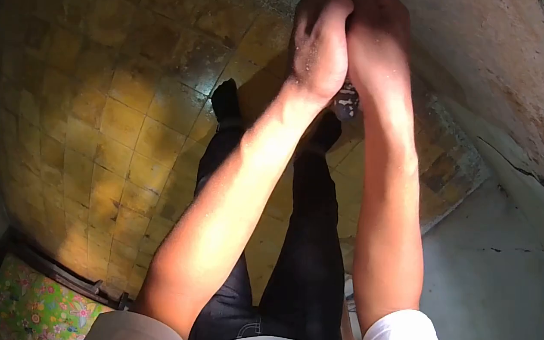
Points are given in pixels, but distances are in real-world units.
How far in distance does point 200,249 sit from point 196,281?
39mm

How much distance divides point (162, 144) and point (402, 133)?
3.451ft

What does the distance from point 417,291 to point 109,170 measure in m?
1.329

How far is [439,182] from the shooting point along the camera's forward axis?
1.187 meters

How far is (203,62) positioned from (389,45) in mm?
830

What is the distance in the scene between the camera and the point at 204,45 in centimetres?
83.4

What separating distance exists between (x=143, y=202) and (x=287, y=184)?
2.442 ft

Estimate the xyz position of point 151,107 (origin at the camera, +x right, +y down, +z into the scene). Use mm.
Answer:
(-487, -254, 974)

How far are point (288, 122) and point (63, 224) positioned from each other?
1972mm

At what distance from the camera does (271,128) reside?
8.65 inches

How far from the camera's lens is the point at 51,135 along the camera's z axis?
1020mm

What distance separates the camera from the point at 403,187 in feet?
0.688

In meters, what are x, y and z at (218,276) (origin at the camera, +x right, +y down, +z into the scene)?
(-0.056, 0.113, 0.261)

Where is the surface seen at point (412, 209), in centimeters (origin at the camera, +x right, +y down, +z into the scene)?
(13.0, 3.6, 21.8)

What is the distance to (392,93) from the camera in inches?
7.11

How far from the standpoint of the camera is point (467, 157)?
1.081 meters

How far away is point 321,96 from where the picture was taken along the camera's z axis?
20.5cm

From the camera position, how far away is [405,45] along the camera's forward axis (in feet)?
0.565
